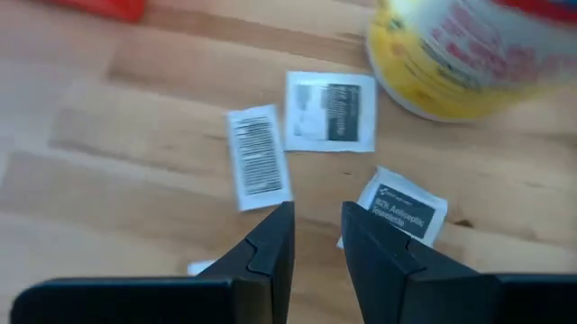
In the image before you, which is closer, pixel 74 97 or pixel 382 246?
pixel 382 246

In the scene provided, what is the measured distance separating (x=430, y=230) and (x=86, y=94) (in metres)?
0.257

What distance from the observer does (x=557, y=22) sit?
0.100m

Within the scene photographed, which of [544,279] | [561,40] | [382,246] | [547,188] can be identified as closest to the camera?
[544,279]

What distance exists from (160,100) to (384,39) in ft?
0.514

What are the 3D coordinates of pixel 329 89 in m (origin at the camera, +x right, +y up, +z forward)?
(0.026, 0.052, 0.207)

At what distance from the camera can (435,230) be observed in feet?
0.630

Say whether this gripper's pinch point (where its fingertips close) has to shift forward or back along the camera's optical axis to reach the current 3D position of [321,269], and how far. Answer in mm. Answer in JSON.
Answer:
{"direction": "forward", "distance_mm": 80}

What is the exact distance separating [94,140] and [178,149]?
0.061 meters

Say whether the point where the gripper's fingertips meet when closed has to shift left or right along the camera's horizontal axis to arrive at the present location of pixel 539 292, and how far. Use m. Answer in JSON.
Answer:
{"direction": "right", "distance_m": 0.019}

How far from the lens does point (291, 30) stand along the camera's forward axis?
0.214 meters

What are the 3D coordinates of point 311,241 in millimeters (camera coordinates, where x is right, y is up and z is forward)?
(13, -52, 192)

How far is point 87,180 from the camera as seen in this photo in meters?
0.199

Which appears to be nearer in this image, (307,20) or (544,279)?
(544,279)

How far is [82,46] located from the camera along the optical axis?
213 mm

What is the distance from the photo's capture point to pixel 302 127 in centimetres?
20.3

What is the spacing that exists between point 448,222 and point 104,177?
0.235 metres

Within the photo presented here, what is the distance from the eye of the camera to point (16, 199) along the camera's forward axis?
0.647 feet

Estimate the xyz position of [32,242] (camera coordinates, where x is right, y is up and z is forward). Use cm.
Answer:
(-17.2, -5.3, 19.3)

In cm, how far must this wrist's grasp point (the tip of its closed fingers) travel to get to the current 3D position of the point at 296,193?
8.8

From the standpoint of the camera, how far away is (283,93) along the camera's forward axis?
20.7 centimetres

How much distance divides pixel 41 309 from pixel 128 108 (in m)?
0.198

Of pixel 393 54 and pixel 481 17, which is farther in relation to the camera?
pixel 393 54

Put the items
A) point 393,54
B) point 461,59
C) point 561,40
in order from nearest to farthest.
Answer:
point 561,40 → point 461,59 → point 393,54

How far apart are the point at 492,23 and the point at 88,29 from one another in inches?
10.04

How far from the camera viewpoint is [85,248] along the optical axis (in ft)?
0.630

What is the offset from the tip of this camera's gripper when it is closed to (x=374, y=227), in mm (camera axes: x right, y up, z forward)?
(13, 0, -27)
